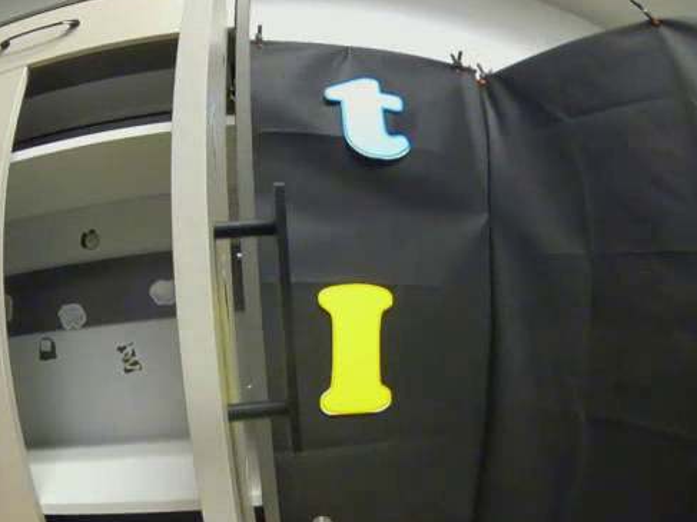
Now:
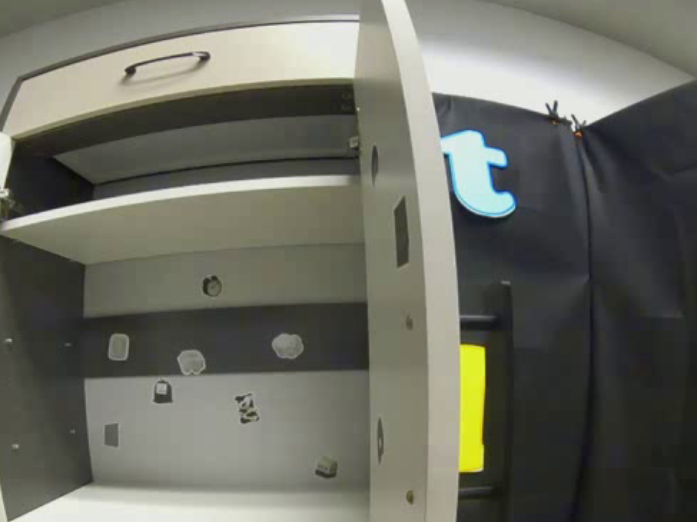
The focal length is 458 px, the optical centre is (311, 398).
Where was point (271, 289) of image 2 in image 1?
[145, 238]
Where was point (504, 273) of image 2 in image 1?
[393, 213]
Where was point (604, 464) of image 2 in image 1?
[511, 402]
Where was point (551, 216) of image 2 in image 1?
[449, 158]
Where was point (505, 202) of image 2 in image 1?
[399, 145]
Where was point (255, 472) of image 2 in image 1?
[142, 422]
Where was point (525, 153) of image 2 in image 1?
[425, 99]
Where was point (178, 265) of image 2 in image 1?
[59, 222]
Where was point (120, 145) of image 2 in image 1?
hidden
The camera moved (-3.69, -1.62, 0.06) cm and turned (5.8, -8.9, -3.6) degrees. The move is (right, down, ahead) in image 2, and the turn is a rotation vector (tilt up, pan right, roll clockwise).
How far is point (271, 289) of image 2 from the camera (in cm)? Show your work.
Same point in image 1: (145, 238)
Lens distortion: too large to triangulate
Depth by eye ~ 34.9 cm
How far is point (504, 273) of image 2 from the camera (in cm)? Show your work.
Same point in image 1: (393, 213)
Lens distortion: too large to triangulate
Depth by eye ~ 45.7 cm
